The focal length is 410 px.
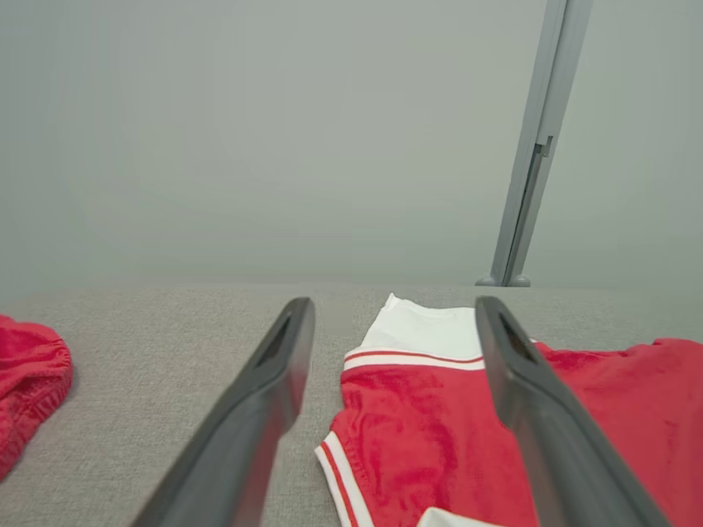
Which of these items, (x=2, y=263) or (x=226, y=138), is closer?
(x=226, y=138)

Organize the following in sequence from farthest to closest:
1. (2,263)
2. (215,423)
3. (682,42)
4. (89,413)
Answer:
(2,263) > (682,42) > (89,413) > (215,423)

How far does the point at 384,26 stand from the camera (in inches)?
23.07

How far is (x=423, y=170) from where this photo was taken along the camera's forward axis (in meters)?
0.671

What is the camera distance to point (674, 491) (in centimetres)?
19.3

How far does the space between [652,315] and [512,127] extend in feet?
1.239

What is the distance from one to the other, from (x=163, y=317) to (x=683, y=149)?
2.749ft

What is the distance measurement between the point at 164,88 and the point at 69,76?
13.1cm

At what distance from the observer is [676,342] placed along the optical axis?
0.931 ft

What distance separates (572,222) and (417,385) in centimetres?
60.1

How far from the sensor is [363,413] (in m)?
0.246

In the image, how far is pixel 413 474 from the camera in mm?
213

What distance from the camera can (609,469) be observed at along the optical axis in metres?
0.054

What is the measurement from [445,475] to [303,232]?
55.4cm

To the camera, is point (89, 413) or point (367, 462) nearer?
point (367, 462)

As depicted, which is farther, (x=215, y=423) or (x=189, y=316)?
(x=189, y=316)

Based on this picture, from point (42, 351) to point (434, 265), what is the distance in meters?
0.583

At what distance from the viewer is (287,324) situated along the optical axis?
9.5cm

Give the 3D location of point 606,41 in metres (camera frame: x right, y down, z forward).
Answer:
(0.394, -0.347, 0.585)

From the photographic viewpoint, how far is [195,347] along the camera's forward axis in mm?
334

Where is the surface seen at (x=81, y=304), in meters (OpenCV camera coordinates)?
(-0.255, 0.039, 0.413)

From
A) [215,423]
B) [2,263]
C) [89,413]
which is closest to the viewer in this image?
[215,423]

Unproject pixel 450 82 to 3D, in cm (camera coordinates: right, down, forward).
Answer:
(15.2, -27.7, 61.3)
